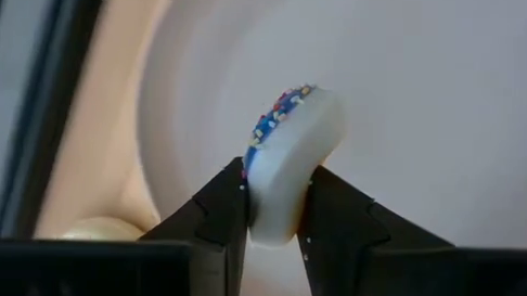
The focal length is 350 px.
Question: The sprinkled donut seen at (x=290, y=158) — real length?
Answer: 4.2 cm

Question: I'm curious how wide the sprinkled donut seen at (x=290, y=158) is.
Answer: 1.7 cm

Question: Tell me which of the grey plate seen at (x=447, y=56) and the sprinkled donut seen at (x=290, y=158) is more distant from the lens.
Answer: The grey plate

